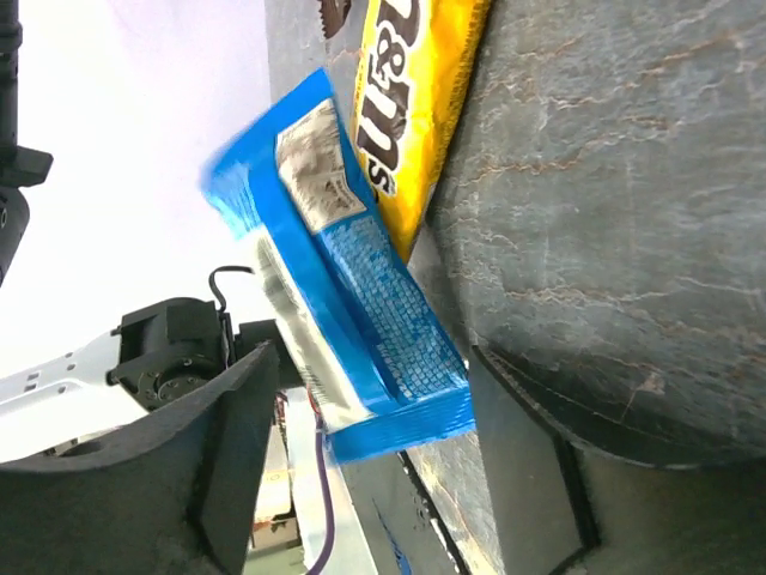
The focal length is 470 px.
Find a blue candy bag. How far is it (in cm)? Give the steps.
Pixel: (381, 368)
Opposite edges: (258, 120), (413, 446)
Span in pixels = sqrt((413 - 258)**2 + (446 - 120)**2) = 361 px
Real span ~ 12.1 cm
Distance from the camera = focal length * real span / span in pixels = 470 * 12.1 / 361 = 15.8 cm
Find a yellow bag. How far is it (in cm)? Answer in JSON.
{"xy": [419, 42], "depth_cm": 12.2}
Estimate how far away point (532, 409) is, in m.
0.094
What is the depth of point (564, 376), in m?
0.114
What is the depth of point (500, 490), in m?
0.117
